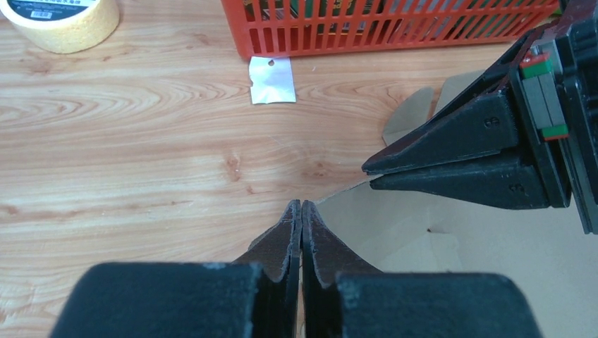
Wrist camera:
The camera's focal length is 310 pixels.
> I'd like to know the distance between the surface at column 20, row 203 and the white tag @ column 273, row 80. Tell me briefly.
Best guess: 283 mm.
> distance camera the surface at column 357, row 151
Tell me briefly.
I'd say 339 mm.
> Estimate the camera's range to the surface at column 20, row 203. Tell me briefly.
It's roughly 290 mm from the lens.
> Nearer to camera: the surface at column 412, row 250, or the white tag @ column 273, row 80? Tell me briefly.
The surface at column 412, row 250 is closer.
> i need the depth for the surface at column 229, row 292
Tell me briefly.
I'd estimate 32 mm.
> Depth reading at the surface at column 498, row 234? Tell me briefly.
The surface at column 498, row 234 sits about 313 mm away.
